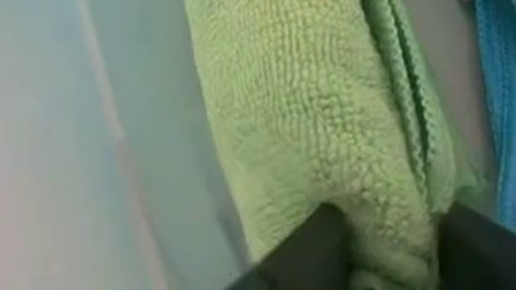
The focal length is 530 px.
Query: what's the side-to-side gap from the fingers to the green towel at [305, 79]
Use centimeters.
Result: left by 1.7
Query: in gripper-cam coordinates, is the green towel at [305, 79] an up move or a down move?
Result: up
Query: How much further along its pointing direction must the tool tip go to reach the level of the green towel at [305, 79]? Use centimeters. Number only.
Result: 1.5
